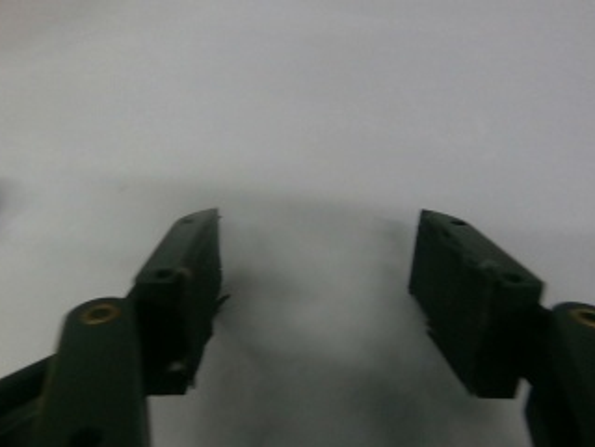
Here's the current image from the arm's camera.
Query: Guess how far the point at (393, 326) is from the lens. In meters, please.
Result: 0.113 metres from the camera.
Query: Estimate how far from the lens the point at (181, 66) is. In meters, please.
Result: Around 0.159 metres.
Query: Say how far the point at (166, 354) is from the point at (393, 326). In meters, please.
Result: Best guess: 0.064 metres.
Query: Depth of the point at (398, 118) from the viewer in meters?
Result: About 0.151 metres from the camera.
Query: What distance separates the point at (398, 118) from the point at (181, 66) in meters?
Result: Around 0.087 metres, point to point.
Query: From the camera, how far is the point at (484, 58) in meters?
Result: It's roughly 0.169 metres from the lens.
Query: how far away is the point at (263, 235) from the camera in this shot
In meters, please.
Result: I'd say 0.124 metres.
